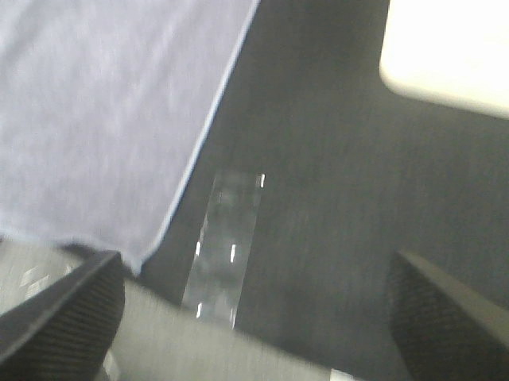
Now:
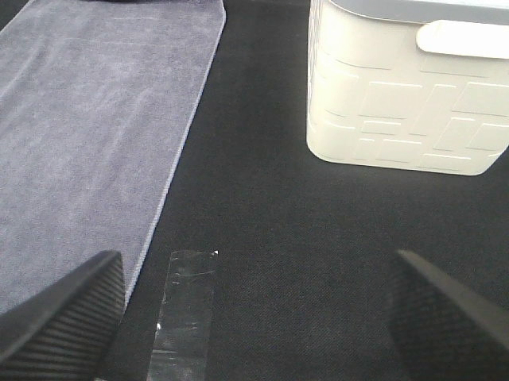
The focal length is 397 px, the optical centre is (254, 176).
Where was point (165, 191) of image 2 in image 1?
[215, 103]
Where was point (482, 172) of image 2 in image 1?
out of view
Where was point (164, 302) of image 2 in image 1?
[205, 222]
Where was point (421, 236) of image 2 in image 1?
[492, 191]
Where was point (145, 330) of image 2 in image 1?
[184, 250]
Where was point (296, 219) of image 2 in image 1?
[353, 153]
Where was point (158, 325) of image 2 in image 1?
[198, 245]
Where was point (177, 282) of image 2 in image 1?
[220, 203]
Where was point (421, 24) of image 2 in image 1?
out of view
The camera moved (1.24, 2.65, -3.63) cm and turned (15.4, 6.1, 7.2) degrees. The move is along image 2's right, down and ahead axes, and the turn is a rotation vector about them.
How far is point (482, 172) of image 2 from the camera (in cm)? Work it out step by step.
Match in image 1: out of view, so can't triangulate
Depth by eye ~ 45.1 cm
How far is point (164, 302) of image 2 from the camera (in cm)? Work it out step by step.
Match in image 1: (205, 222)
Lens distortion: small
With the camera's turn undone = (205, 222) rotated by (-15.4, -6.1, -7.2) degrees = (170, 348)
Shift in y = 348 - 302 = 46 px
Pixels from centre = 348 - 176 = 172 px
Depth = (focal length * move down - pixels from centre * move ahead) / shift = (397 * 2.65 - 172 * (-3.63)) / 46 = (1052.05 - (-624.36)) / 46 = 1676.41 / 46 = 36.4 cm
